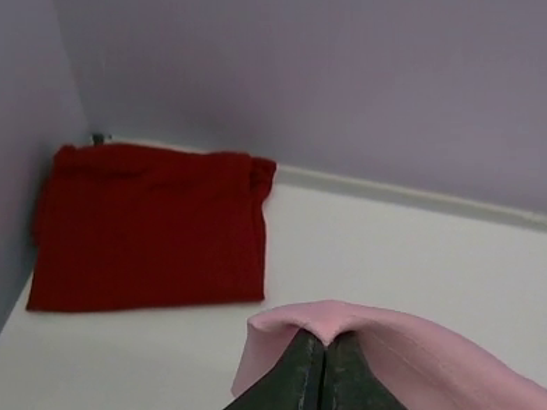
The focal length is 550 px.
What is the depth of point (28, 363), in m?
0.528
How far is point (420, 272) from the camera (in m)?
0.674
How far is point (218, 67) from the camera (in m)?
0.631
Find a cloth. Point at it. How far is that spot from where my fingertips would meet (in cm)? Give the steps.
Where the fingertips would meet: pixel (332, 335), depth ≈ 14.9 cm
Cloth: pixel (144, 226), depth ≈ 61.1 cm
Forward = object depth − fingertip depth = 61.1 − 14.9 = 46.2 cm
Right of the fingertips ≈ -23.0 cm
Down from the fingertips ≈ -7.1 cm
Distance = √(forward² + right² + down²) = √(46.2² + (-23.0)² + (-7.1)²) = 52.1 cm
